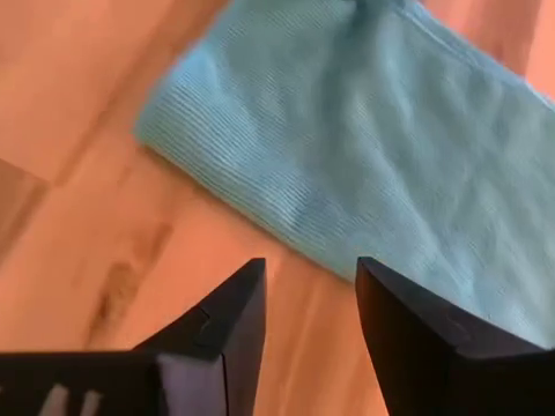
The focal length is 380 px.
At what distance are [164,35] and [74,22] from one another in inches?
1.48

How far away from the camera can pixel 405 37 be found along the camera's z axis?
19.6 cm

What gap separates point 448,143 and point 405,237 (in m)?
0.056

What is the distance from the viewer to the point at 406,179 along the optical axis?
6.76 inches

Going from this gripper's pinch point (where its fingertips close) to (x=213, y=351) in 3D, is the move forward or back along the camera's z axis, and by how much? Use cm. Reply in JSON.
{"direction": "back", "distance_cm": 5.3}

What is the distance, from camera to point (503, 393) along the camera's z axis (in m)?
0.047

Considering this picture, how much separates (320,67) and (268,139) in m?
0.048

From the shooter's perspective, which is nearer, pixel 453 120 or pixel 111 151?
pixel 111 151

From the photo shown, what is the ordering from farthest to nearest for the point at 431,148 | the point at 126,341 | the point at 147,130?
the point at 431,148, the point at 147,130, the point at 126,341

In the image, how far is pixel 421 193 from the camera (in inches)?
6.73

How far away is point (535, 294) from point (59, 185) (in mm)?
205

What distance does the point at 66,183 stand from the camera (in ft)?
0.458

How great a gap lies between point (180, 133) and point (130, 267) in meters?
0.058

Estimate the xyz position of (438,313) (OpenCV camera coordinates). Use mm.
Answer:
(30, 20, 71)

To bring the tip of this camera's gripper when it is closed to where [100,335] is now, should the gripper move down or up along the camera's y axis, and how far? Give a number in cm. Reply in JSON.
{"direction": "down", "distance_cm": 2.5}

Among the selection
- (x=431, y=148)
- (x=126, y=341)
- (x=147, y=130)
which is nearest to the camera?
(x=126, y=341)

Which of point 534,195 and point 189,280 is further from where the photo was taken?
point 534,195

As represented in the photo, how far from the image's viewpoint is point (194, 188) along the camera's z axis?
150 mm

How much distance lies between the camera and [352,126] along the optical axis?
0.571 feet

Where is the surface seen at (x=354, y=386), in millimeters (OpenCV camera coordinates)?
(29, 67, 140)

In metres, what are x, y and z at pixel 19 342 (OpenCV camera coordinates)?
(-0.085, 0.044, 0.121)

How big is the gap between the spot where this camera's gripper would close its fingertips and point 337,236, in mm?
50

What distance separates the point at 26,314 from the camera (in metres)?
0.124

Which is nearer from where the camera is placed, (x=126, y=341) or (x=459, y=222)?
(x=126, y=341)

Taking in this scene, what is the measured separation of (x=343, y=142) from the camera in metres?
0.171

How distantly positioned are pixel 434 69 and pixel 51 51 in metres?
0.180

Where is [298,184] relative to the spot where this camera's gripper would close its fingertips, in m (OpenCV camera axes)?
(-0.001, -0.029, 0.050)
